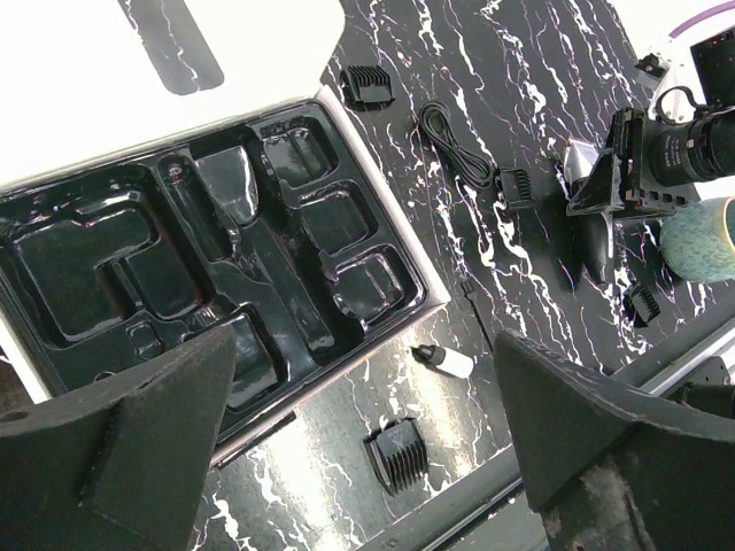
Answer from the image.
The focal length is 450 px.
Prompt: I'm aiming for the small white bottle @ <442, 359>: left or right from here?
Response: Aligning the TCP with the small white bottle @ <442, 359> requires a shift to the right.

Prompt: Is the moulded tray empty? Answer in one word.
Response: Yes

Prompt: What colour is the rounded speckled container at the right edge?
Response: It is blue-green.

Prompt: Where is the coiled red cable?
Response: The coiled cable is black, not red.

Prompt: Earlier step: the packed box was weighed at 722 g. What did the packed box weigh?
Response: 722 g

